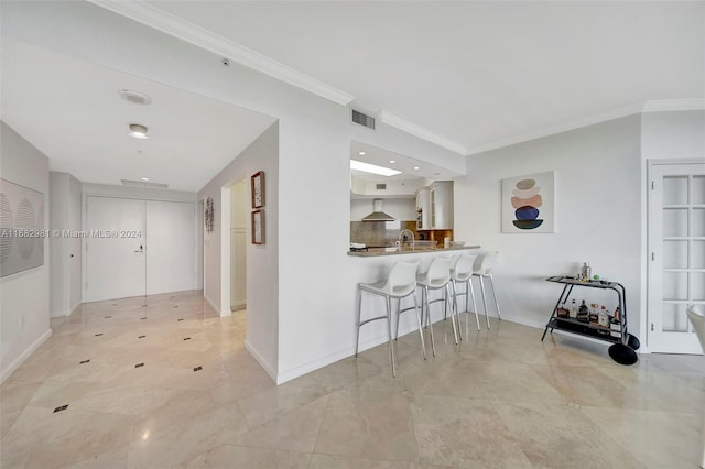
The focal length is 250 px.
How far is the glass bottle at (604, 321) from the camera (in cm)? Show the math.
Edges: (604, 305), (605, 333)
Physical span: about 29.4 cm
Apparent span = sqrt((605 - 604)^2 + (333 - 305)^2) = 28 px
Distance from the camera = focal length * physical span / apparent span = 250 * 29.4 / 28 = 262.5 cm
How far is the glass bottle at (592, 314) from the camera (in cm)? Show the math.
Edges: (593, 303), (593, 324)
Physical span: about 24.3 cm
Apparent span = 324 - 303 = 21 px
Distance from the camera = focal length * physical span / apparent span = 250 * 24.3 / 21 = 289.3 cm
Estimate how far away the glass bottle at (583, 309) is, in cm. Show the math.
Edges: (582, 299), (582, 322)
Physical span: about 26.2 cm
Apparent span = 322 - 299 = 23 px
Distance from the camera = focal length * physical span / apparent span = 250 * 26.2 / 23 = 284.8 cm
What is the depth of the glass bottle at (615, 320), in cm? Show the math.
Edges: (617, 306), (618, 337)
Physical span: about 32.7 cm
Apparent span = sqrt((618 - 617)^2 + (337 - 306)^2) = 31 px
Distance from the camera = focal length * physical span / apparent span = 250 * 32.7 / 31 = 263.7 cm
